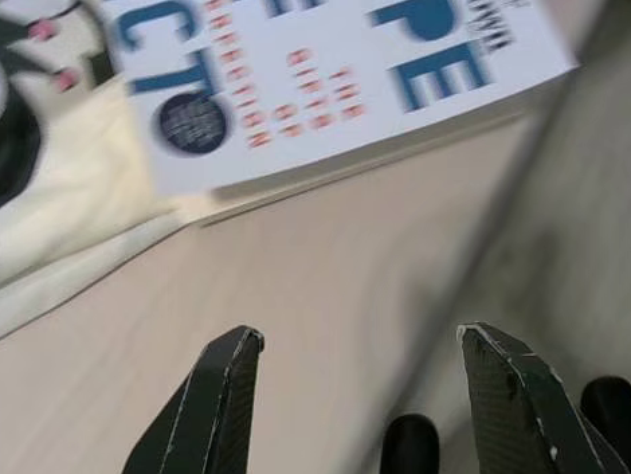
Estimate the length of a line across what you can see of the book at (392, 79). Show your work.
Real size: about 20.6 cm
Opposite edges: (125, 79), (552, 79)
Size in the image = 552 - 125 = 427 px
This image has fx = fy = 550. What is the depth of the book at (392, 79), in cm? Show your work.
Depth = focal length * real size / size in the image = 550 * 20.6 / 427 = 26.5 cm
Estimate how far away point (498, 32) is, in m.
0.261
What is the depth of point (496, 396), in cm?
9.4
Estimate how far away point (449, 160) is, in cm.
31.3
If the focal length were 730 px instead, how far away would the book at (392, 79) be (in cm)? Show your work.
Depth = focal length * real size / size in the image = 730 * 20.6 / 427 = 35.2 cm
